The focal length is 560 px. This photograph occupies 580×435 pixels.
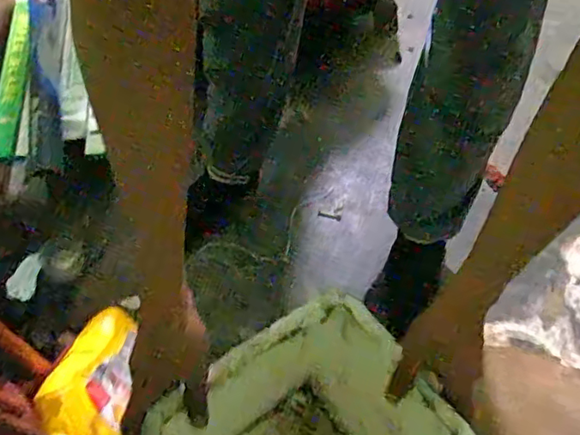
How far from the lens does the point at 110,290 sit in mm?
860

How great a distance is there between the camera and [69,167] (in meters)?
0.857

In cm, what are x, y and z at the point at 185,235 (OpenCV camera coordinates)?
(-17.2, 2.9, 91.7)

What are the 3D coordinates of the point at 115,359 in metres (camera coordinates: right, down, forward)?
(-0.217, 0.176, 0.689)

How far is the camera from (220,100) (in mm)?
961

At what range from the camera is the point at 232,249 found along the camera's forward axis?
0.922 metres

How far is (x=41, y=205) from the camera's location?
843 mm

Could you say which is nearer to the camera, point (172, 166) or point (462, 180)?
point (462, 180)

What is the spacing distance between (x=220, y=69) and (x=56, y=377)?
22.33 inches

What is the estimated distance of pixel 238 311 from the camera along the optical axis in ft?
2.916

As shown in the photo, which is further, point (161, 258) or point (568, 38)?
point (161, 258)

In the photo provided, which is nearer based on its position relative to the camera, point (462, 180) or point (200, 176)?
point (462, 180)

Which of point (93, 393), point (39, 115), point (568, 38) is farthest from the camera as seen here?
point (39, 115)

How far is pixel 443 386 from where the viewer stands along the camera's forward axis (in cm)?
53.2

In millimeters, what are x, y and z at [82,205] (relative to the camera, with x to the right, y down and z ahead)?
(-328, -19, 870)

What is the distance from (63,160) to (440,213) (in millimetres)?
566

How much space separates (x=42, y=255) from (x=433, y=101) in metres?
0.630

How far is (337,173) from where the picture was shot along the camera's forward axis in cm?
98.0

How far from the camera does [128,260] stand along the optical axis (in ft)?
2.886

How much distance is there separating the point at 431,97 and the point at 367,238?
1.137ft

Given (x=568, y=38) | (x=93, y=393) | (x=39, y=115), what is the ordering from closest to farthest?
(x=568, y=38) → (x=93, y=393) → (x=39, y=115)

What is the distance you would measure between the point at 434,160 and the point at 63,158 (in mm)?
557

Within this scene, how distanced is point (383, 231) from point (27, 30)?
720 millimetres
